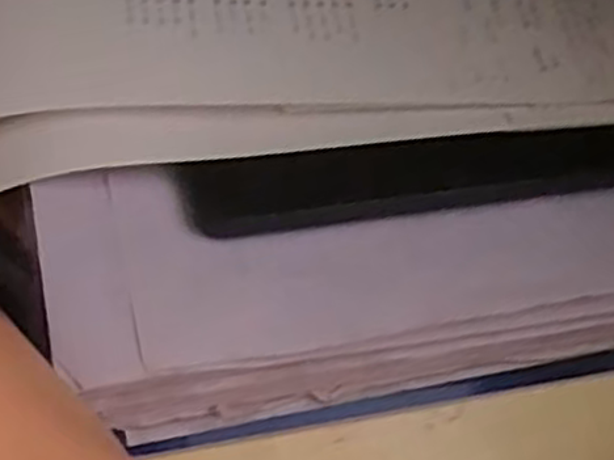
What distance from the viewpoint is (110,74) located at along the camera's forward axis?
25.4 centimetres

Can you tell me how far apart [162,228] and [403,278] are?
0.220ft

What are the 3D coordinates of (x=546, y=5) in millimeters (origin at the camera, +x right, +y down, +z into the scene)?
(80, -74, 306)

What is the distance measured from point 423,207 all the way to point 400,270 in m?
0.024

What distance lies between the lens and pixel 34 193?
241 mm

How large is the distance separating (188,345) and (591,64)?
16.4 cm

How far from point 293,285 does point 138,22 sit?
0.093m

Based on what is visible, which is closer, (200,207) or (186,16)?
(200,207)

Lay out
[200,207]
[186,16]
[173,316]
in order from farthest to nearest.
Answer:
1. [186,16]
2. [200,207]
3. [173,316]

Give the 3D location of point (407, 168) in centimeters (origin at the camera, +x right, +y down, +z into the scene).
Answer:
(2.9, -1.8, 26.2)

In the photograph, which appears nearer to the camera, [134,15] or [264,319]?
[264,319]

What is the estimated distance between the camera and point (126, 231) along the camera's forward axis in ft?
0.785

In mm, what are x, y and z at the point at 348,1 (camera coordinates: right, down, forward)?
(13, -72, 289)

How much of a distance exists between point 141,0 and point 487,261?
0.128 meters

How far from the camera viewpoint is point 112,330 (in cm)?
21.9

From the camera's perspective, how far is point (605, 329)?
0.828 feet

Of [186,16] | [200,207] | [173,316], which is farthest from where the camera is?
[186,16]

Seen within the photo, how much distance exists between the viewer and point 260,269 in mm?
237

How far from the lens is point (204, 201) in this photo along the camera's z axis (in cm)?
24.8

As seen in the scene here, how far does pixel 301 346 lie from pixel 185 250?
4.2cm

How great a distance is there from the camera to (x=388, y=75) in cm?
27.5

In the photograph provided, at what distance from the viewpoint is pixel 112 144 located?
247mm

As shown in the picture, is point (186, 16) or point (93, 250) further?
point (186, 16)
